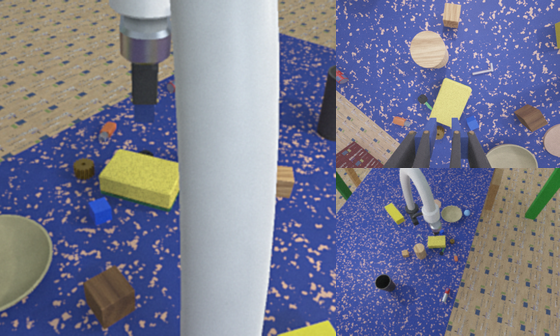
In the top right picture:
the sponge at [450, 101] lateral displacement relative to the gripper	Right 0.01 m
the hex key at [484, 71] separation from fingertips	0.16 m
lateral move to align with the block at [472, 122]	Right 0.06 m
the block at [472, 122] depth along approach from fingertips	0.10 m
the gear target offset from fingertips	Left 0.02 m, down 0.08 m, forward 0.11 m
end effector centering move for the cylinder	Left 0.03 m, up 0.11 m
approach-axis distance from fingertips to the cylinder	0.03 m
